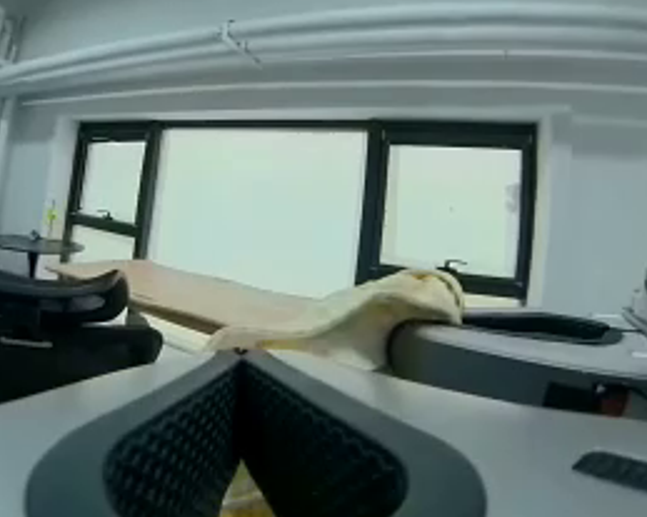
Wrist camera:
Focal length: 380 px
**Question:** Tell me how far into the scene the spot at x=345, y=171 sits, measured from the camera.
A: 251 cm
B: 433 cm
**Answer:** A: 251 cm

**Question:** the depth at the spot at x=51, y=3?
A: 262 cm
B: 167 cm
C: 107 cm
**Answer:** A: 262 cm

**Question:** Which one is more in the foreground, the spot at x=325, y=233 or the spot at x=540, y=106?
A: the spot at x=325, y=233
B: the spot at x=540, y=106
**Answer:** B: the spot at x=540, y=106

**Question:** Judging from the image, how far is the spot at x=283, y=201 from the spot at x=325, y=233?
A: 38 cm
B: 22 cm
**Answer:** A: 38 cm

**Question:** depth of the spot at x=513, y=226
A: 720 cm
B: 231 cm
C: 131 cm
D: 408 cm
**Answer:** B: 231 cm

